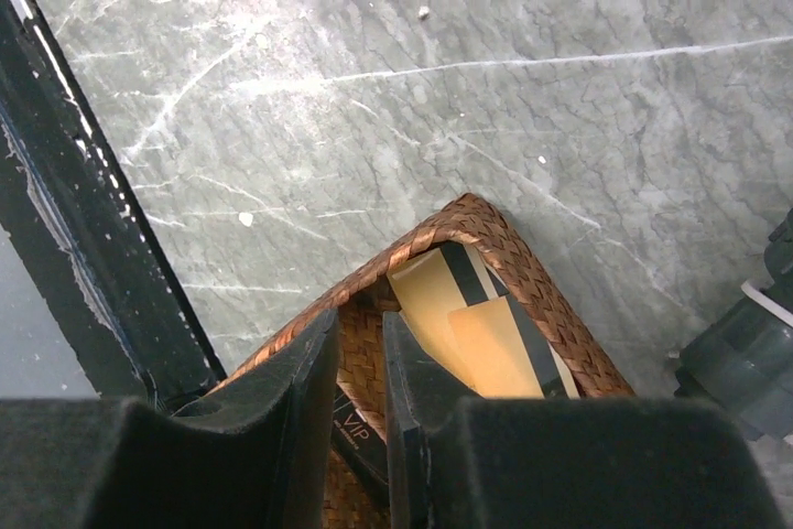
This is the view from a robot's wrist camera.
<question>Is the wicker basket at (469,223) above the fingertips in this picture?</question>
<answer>Yes.</answer>
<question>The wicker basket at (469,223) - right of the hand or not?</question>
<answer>Yes.</answer>
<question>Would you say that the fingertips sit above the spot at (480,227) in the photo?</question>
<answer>No.</answer>
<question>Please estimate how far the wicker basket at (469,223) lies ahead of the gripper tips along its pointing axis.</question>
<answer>That'd be 2.5 inches.</answer>
